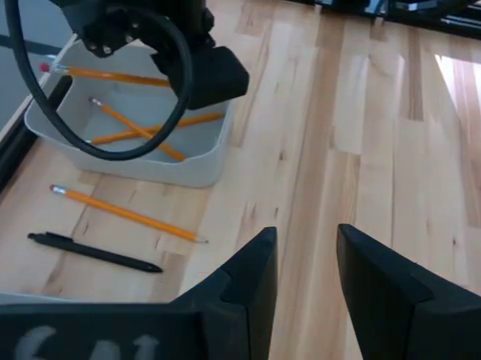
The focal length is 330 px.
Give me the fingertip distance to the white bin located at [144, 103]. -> 39.4cm
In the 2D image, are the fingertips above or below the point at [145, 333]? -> above
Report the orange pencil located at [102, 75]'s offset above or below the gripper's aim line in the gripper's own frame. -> up by 4.6cm
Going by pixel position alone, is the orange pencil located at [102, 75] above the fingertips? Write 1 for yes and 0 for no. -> 1
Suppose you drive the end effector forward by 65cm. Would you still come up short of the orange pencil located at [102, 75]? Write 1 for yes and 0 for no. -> 0
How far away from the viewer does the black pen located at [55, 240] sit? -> 33.7cm
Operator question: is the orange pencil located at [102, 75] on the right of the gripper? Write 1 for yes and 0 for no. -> 0
